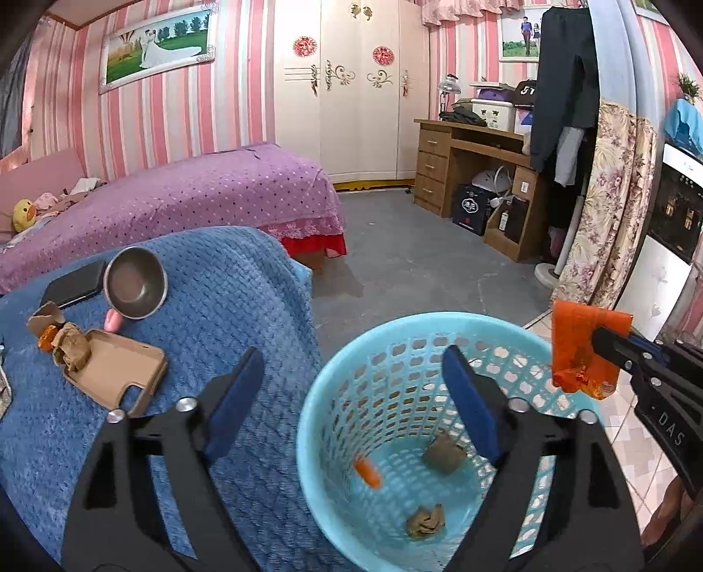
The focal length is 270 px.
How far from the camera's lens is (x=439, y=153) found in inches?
69.94

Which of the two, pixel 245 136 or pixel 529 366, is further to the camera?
pixel 245 136

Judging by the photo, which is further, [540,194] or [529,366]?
[540,194]

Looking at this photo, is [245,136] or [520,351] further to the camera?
[245,136]

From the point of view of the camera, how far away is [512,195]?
1.34m

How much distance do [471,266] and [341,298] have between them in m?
0.74

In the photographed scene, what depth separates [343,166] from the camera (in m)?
2.38

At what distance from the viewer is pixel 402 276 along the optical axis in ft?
4.16

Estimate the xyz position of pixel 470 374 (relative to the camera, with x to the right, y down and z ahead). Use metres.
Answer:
(0.043, 0.034, 0.086)

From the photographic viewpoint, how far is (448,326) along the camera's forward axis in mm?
255

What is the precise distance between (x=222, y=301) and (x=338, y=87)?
7.864ft

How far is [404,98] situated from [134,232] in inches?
99.84

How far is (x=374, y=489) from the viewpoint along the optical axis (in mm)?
289

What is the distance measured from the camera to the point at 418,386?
28.8 cm

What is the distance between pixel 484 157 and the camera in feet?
5.57

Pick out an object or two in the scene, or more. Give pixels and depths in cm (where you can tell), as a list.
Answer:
- metal cup (135,288): 26.2 cm
- crumpled brown paper (73,348)
- blue blanket (229,286): 28.6 cm
- black phone (73,284)
- blue basket (334,387): 19.8 cm
- brown phone case (117,372)

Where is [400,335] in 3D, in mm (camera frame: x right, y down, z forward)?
(45, 51, 245)

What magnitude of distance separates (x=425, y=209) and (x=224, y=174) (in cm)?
161.6
